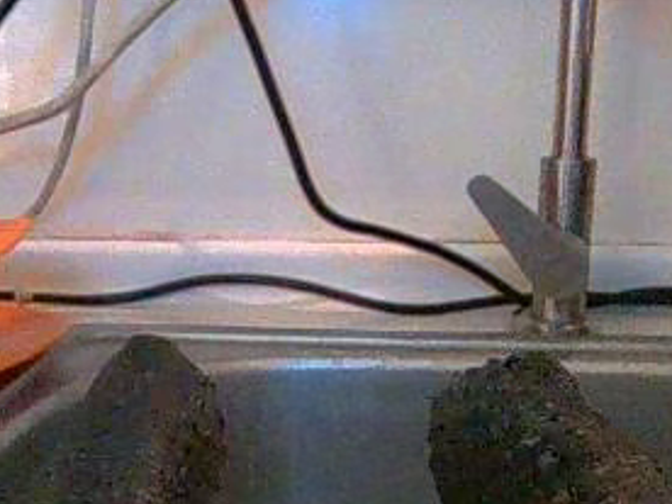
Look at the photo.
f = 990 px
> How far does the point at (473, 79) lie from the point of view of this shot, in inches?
20.6 inches.
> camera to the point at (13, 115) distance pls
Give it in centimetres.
48.7 centimetres.
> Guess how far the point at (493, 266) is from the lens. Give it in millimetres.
519 millimetres.
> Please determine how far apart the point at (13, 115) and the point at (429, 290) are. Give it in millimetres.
234 millimetres.
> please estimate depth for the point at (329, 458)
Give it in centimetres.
46.0 centimetres.
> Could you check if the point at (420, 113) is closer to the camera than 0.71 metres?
Yes.
